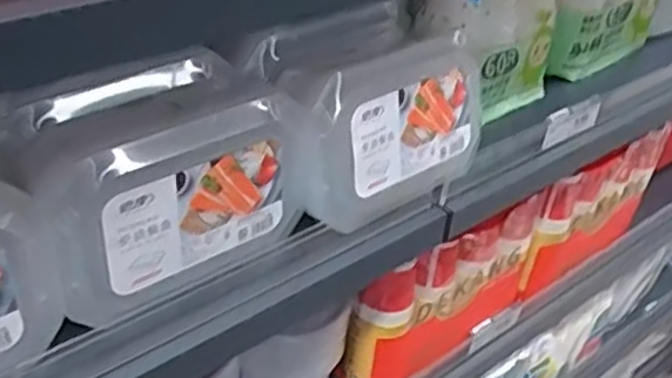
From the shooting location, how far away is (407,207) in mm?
687

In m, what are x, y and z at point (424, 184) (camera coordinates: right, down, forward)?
(0.082, -0.004, 0.696)

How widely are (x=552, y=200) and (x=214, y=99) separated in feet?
1.762

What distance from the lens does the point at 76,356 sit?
508mm

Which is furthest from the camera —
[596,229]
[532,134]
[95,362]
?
[596,229]

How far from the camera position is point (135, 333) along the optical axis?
1.771ft

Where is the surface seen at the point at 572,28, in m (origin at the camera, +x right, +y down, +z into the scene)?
(0.287, -0.195, 0.917)

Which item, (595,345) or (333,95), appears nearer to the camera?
(333,95)

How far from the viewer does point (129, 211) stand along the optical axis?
501mm

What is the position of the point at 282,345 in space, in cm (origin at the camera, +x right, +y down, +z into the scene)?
(-5.5, 16.0, 76.5)

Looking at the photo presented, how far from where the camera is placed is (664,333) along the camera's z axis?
1.802 metres

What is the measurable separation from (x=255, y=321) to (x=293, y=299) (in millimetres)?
39

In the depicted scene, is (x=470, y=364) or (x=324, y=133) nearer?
(x=324, y=133)

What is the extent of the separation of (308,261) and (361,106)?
0.135 metres

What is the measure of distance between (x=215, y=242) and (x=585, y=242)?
2.159 ft

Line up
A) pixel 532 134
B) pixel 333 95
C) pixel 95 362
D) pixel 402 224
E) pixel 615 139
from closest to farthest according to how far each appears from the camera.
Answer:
1. pixel 95 362
2. pixel 333 95
3. pixel 402 224
4. pixel 532 134
5. pixel 615 139

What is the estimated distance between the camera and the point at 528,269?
0.989m

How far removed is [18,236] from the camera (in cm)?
45.5

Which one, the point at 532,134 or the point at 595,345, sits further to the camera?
the point at 595,345

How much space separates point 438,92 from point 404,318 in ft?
0.904

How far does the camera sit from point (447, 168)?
0.714 m

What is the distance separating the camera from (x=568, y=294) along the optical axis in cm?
109.1

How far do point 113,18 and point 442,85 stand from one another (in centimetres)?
34.5
